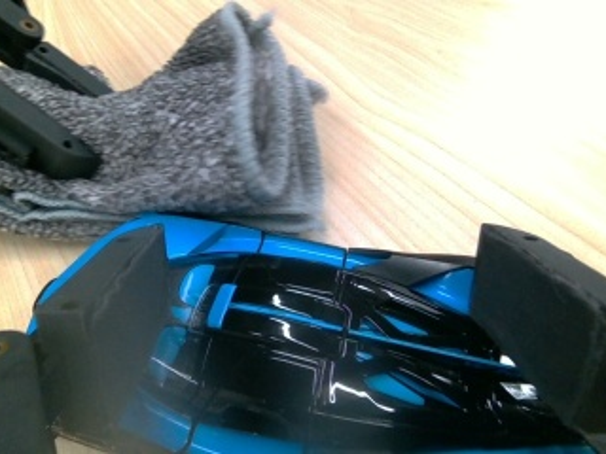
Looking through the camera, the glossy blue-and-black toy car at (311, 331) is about 9.0 centimeters away.
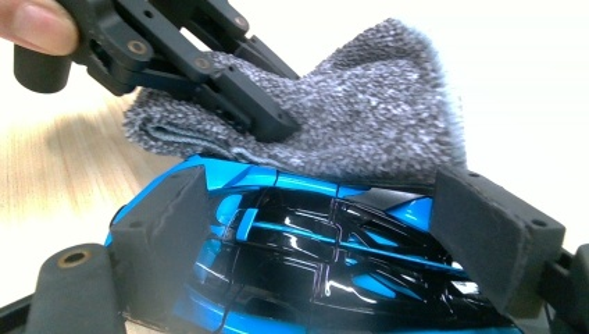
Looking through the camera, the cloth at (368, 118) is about 11.4 centimeters away.
